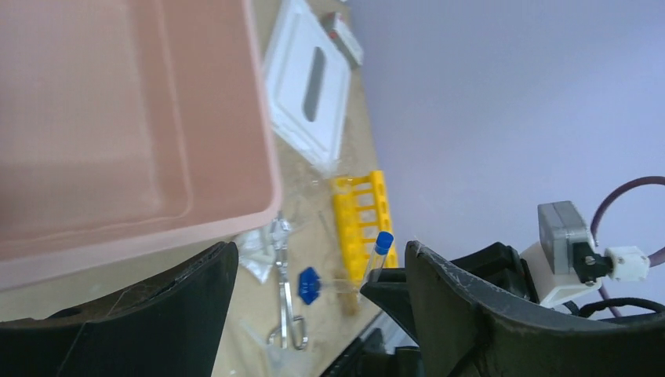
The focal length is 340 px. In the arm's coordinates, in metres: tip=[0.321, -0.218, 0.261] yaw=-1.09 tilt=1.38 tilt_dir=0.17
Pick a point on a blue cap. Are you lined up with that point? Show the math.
Blue cap: at (308, 278)
Where the gripper would land if lowered straight down: (69, 281)
Error right in the picture ≈ 0.314 m
Error up in the picture ≈ 0.037 m
Picture right, in the arm's axes = (cos(yaw), sin(yaw)) = (cos(-1.09), sin(-1.09)) = (0.462, -0.887)
Picture up, in the arm's axes = (-sin(yaw), cos(yaw)) = (0.887, 0.462)
Move = error right * picture right + error up * picture up = 0.314 * (0.462, -0.887) + 0.037 * (0.887, 0.462) = (0.178, -0.261) m
New position = tip + move = (0.321, -0.218) + (0.178, -0.261) = (0.499, -0.479) m
Length of the move = sqrt(0.178^2 + (-0.261)^2) = 0.316 m
Lined up (within 0.02 m)? 0.316 >= 0.02, so no
